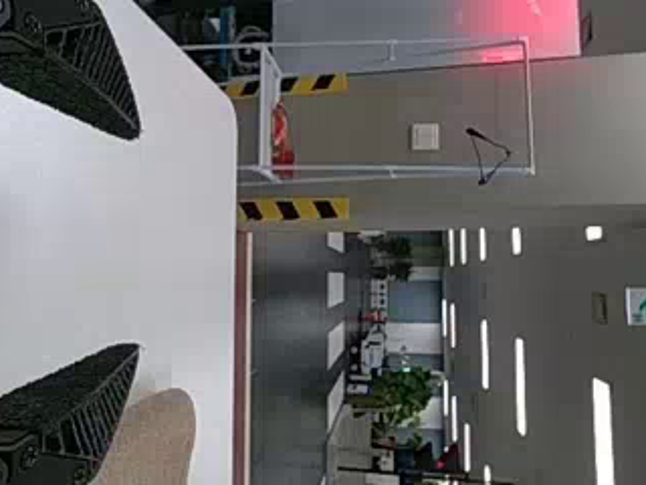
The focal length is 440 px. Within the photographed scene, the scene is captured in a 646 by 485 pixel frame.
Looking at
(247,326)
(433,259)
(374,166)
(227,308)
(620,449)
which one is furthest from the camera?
(433,259)

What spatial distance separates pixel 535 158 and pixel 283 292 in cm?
263.7

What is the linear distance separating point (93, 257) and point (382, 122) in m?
1.933

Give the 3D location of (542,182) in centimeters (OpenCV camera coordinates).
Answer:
(96.7, -26.4, 195.6)

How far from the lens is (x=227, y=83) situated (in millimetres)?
2246

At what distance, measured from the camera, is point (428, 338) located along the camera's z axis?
1215.6 centimetres

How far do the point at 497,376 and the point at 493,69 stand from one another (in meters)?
6.363

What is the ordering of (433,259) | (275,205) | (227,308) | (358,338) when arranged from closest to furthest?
(227,308) < (275,205) < (358,338) < (433,259)

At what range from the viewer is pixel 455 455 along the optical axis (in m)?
6.348

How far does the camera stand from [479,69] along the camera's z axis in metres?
2.056

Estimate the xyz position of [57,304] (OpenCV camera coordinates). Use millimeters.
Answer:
(-180, 42, 289)

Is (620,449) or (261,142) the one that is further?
(620,449)

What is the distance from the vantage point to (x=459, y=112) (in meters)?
2.050

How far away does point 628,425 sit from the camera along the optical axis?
10.746 ft

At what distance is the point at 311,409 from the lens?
5286mm

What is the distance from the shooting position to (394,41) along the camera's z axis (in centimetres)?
186.4

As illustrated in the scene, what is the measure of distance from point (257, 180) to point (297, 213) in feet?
0.834

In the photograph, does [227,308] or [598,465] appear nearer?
[227,308]

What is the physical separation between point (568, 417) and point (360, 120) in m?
3.988

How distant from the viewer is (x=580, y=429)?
13.600 feet

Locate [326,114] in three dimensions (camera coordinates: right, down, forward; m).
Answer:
(0.013, -0.634, 2.158)

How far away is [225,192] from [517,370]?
6.381 metres

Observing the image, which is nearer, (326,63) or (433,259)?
(326,63)
